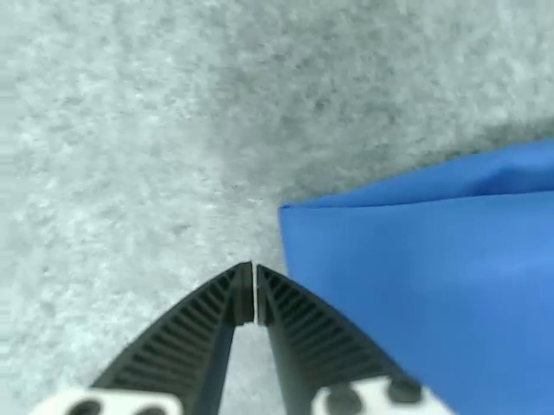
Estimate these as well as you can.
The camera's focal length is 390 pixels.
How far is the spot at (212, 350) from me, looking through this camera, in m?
0.092 meters.
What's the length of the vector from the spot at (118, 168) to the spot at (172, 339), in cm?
approx 9.3 centimeters
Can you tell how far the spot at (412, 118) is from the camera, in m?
The camera is 0.155 meters from the spot at (412, 118).
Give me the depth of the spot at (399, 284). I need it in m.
It's 0.167 meters away.
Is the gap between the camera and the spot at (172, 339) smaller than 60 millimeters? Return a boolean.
False
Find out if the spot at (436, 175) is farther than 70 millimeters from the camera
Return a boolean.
True
